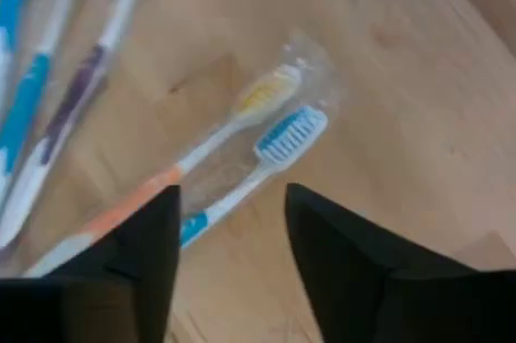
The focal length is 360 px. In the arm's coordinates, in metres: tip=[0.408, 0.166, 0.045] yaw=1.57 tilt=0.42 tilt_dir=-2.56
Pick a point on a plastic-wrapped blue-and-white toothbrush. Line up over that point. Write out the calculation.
Plastic-wrapped blue-and-white toothbrush: pixel (282, 145)
Where the gripper would land: (257, 183)
Gap right in the image ≈ 0.011 m
Gap up in the image ≈ 0.017 m
Image right, in the arm's axes = (cos(yaw), sin(yaw)) = (cos(1.57), sin(1.57)) = (0.001, 1.000)
Image up, in the arm's axes = (-sin(yaw), cos(yaw)) = (-1.000, 0.001)
Move = gap right * image right + gap up * image up = 0.011 * (0.001, 1.000) + 0.017 * (-1.000, 0.001) = (-0.017, 0.011) m
Goal = tip + move = (0.408, 0.166) + (-0.017, 0.011) = (0.391, 0.177) m
Length of the move = sqrt((-0.017)^2 + 0.011^2) = 0.02025 m
Lined up before the move (within 0.02 m)? 0.02025 >= 0.02, so no
